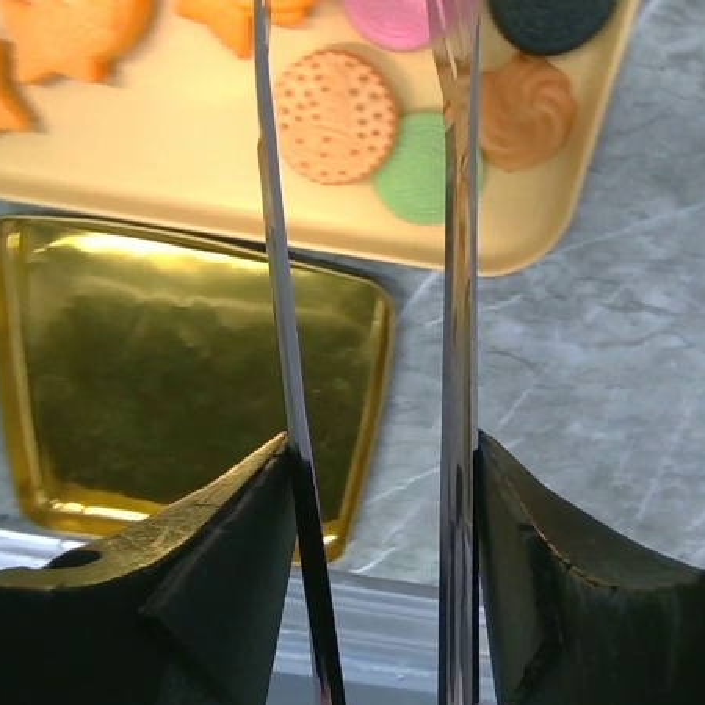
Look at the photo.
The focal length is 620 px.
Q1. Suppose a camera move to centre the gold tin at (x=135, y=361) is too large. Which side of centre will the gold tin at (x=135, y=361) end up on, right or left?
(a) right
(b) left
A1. a

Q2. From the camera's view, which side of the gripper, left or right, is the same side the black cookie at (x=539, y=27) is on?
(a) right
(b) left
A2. a

